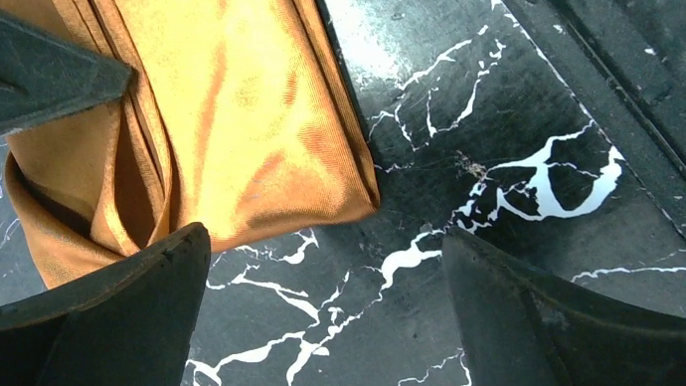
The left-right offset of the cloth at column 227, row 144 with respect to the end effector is 38 mm to the left.
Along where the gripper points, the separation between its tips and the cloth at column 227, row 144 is 34 mm.
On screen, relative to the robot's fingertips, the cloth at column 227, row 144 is higher.
